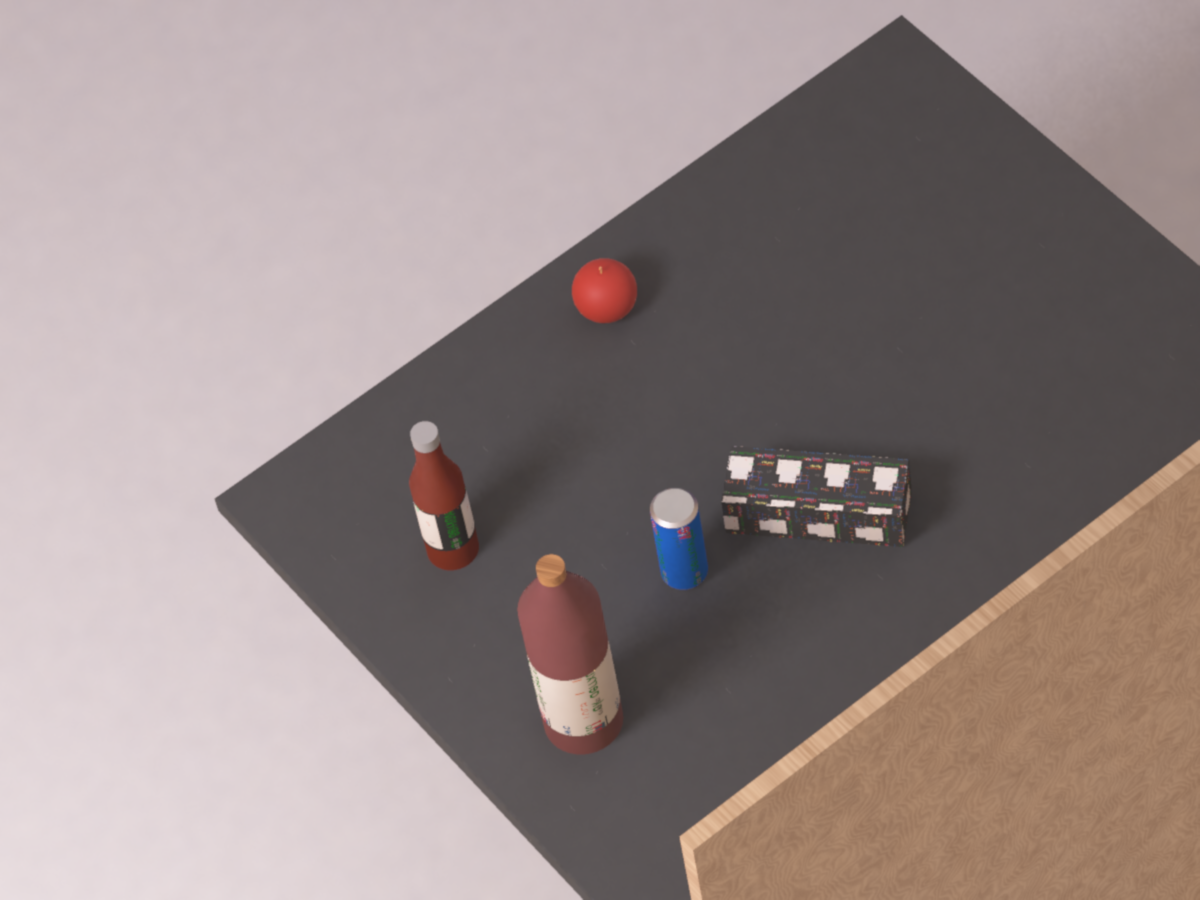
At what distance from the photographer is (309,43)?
238.44 inches

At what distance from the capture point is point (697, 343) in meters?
4.86

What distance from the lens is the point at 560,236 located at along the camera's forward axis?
5807 mm

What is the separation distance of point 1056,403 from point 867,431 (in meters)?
0.22

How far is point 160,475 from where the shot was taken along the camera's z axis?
18.535 feet

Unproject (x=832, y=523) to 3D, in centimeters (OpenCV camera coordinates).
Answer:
(25.9, 8.2, 465.1)

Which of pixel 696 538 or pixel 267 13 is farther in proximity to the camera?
pixel 267 13

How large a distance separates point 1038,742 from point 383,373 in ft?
5.33

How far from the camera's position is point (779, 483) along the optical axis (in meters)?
4.66

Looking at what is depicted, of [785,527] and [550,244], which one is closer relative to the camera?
[785,527]

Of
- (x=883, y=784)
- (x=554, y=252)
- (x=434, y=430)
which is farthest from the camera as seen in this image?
(x=554, y=252)

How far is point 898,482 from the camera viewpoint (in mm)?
4640

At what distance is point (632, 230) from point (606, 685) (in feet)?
2.31

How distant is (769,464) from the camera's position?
15.328ft

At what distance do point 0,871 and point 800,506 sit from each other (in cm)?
129.5

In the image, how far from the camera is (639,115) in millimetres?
5914

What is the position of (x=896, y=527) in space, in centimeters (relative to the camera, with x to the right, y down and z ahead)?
(32.9, 8.6, 463.6)
